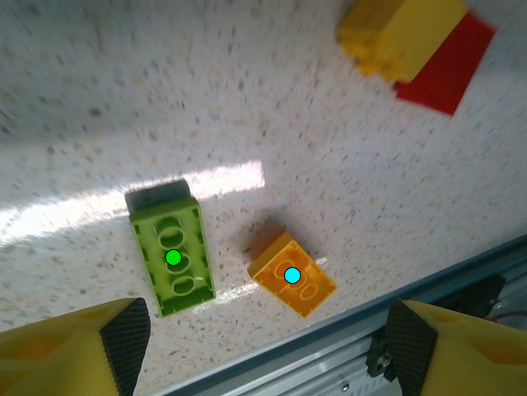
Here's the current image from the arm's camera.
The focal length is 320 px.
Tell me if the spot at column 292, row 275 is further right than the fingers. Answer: Yes
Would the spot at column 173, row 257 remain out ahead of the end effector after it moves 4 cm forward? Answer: Yes
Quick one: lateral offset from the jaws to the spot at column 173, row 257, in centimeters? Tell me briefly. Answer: About 4.7 cm left.
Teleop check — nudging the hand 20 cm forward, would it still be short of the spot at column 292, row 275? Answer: No
